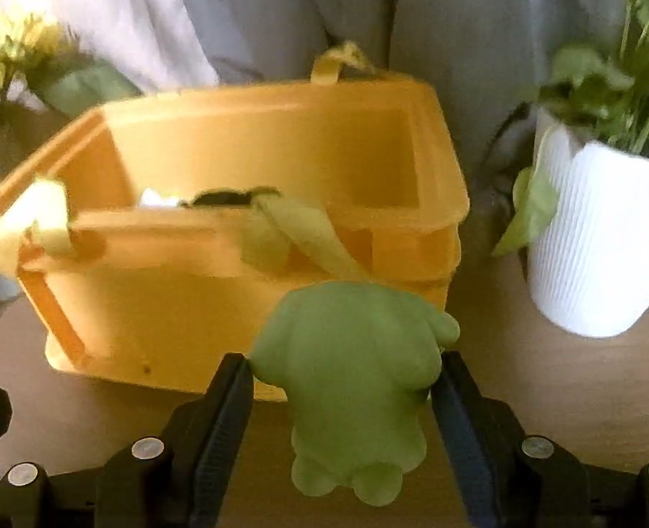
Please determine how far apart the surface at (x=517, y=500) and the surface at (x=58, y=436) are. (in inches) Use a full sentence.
The vector from the surface at (x=517, y=500) to the surface at (x=58, y=436) has a length of 11.8 in.
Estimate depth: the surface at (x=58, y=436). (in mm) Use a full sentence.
Looking through the camera, the surface at (x=58, y=436) is about 254 mm away.
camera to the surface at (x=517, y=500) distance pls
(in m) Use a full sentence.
The distance from the camera to the surface at (x=517, y=500) is 0.064 m.
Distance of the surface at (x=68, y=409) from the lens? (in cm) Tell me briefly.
The surface at (x=68, y=409) is at a depth of 27.2 cm.
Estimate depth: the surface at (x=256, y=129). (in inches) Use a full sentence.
In this image, the depth of the surface at (x=256, y=129) is roughly 13.2 in.
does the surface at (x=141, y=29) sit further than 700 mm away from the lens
No
